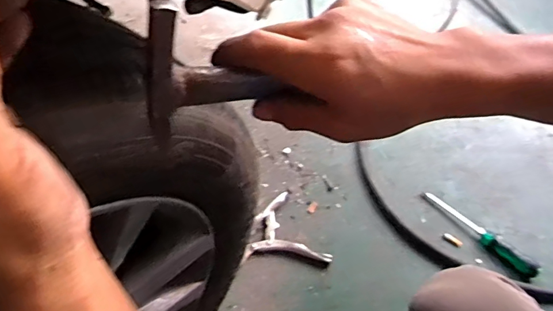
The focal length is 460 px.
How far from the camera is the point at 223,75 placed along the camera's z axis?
276 mm

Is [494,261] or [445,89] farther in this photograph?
[494,261]

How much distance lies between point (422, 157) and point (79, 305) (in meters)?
0.949

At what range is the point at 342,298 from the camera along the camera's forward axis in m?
0.847

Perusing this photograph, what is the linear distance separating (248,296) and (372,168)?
1.299 ft

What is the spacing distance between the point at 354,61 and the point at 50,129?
0.207 m

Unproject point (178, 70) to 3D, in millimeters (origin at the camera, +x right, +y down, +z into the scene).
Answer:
(-56, -48, 260)

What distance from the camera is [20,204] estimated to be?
0.574 feet

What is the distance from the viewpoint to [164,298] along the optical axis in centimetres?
56.0

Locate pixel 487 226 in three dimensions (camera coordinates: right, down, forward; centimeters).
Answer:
(45.0, 15.1, 98.0)

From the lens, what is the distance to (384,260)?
2.937 ft

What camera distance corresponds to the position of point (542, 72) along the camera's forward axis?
0.275 meters

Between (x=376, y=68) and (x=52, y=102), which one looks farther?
(x=52, y=102)

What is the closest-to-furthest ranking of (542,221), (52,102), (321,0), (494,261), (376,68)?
(376,68) → (52,102) → (494,261) → (542,221) → (321,0)

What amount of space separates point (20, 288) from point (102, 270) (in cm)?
5.3

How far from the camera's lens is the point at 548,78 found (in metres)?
0.275

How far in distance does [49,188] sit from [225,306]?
680 mm

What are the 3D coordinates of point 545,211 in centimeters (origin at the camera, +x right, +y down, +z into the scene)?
(61.3, 12.8, 104.5)

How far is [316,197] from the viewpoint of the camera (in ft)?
3.221

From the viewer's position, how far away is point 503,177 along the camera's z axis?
107.5 cm

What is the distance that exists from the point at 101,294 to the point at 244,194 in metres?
0.296

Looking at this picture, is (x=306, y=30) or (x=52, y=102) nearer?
(x=306, y=30)

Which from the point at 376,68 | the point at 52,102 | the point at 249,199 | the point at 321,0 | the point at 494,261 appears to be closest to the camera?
the point at 376,68
